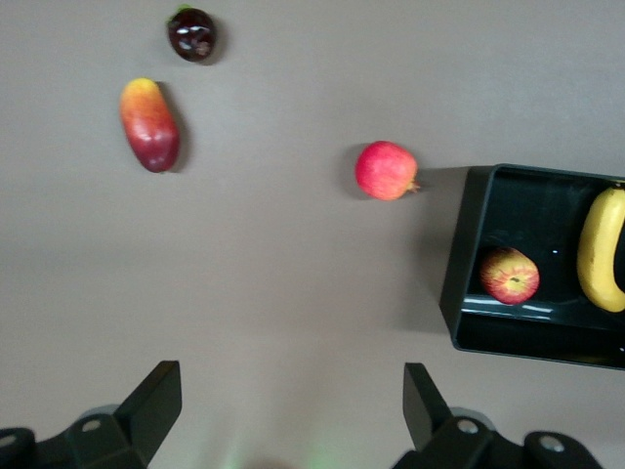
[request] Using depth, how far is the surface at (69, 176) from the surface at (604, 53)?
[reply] About 761 mm
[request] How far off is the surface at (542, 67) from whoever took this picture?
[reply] About 494 mm
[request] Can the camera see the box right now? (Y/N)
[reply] Y
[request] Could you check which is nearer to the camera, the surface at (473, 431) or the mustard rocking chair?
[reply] Mustard rocking chair not found
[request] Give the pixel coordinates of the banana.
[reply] (601, 248)
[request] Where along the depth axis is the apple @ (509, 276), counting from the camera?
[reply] About 500 mm
